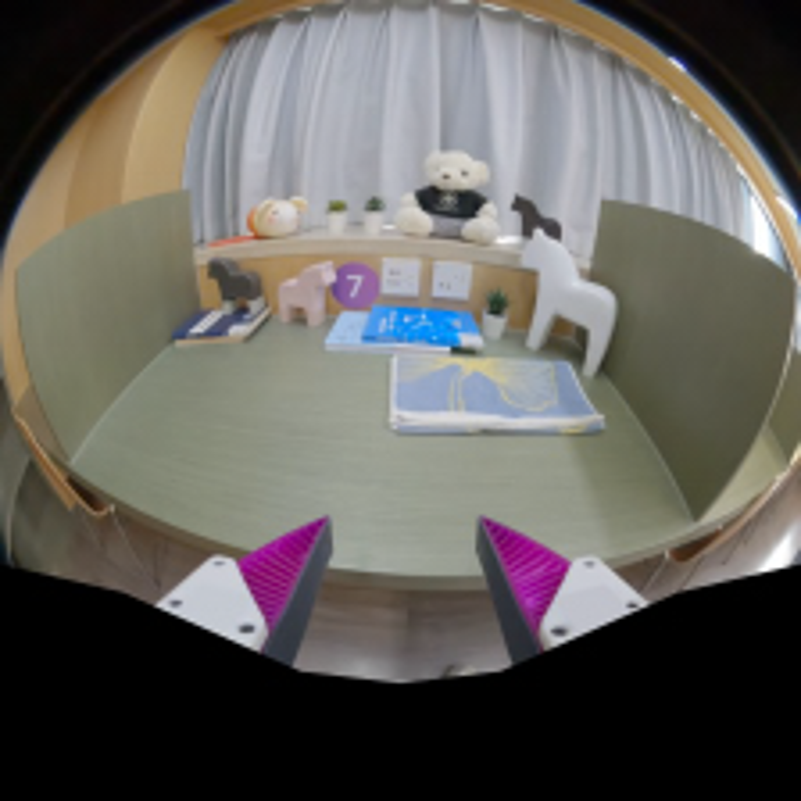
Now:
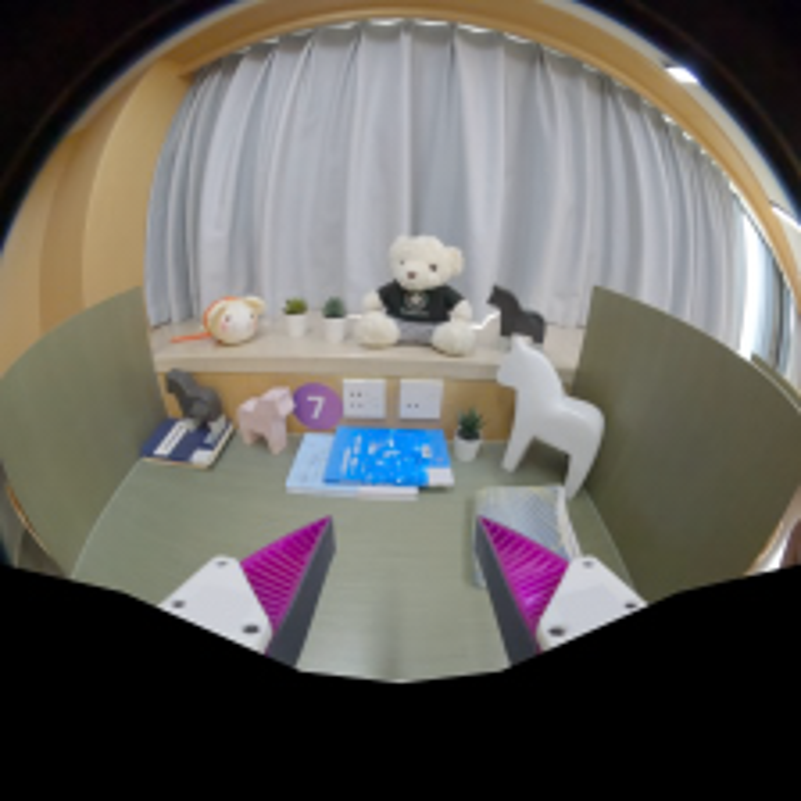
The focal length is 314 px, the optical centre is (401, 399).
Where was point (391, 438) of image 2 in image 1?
[424, 313]
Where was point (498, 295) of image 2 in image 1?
[520, 202]
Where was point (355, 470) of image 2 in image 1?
[392, 331]
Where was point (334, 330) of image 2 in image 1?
[373, 223]
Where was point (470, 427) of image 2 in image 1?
[497, 303]
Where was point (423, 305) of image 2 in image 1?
[455, 203]
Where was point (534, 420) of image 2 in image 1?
[555, 296]
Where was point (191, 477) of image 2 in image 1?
[225, 350]
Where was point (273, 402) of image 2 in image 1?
[317, 271]
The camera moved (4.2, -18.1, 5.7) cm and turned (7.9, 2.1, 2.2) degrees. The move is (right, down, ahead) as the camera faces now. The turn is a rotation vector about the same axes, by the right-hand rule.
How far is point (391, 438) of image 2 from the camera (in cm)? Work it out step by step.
Same point in image 1: (424, 313)
Lens distortion: small
Without the rotation = (424, 313) rotated by (-7.9, -2.1, -2.2) degrees = (410, 358)
Parallax in y = 358 − 438 = -80 px
Pixels from centre = 358 − 399 = -41 px
Depth = (focal length × move down − pixels from centre × move ahead) ÷ parallax = (314 × (-18.1) − (-41) × 5.7) ÷ (-80) = (-5683.4 − (-233.7)) ÷ (-80) = -5449.7 ÷ (-80) = 68.1 cm
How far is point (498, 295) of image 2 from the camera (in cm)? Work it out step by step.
Same point in image 1: (520, 202)
Lens distortion: too large to triangulate
Depth by eye ≈ 64.1 cm
